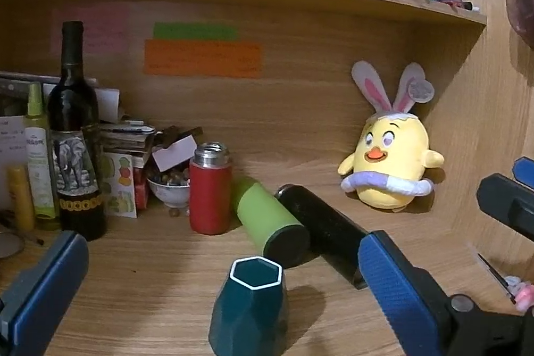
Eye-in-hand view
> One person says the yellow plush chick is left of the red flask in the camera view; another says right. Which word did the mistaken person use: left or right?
left
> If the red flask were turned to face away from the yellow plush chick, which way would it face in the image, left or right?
left
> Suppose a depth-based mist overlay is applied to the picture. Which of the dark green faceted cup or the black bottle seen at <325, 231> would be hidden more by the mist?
the black bottle
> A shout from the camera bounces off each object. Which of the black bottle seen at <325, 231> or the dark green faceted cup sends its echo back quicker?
the dark green faceted cup
